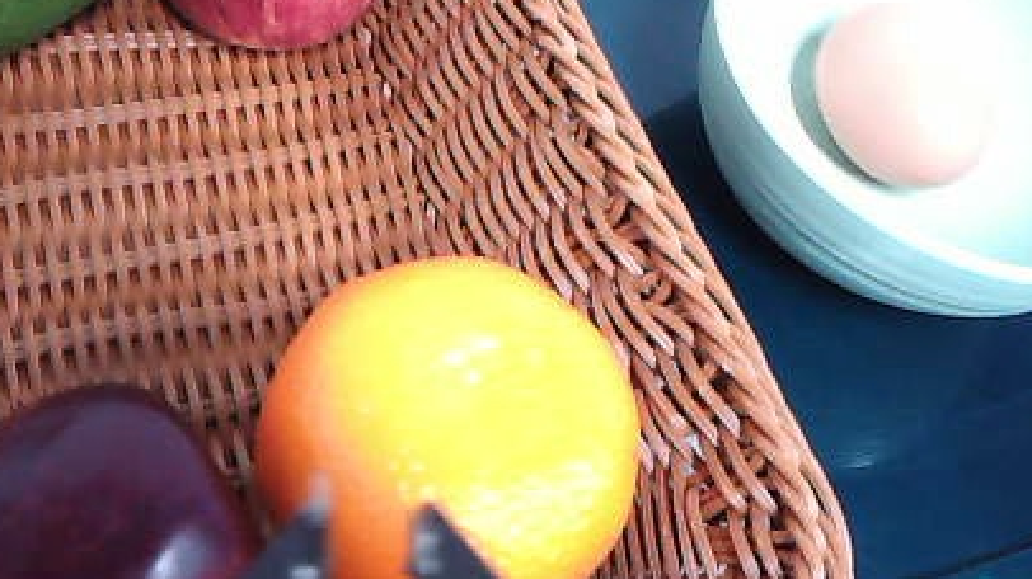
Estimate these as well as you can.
Between the bright orange and the egg, the one more in the foreground is the bright orange.
A grasp on the egg requires a jaw opening of about 2.1 inches.
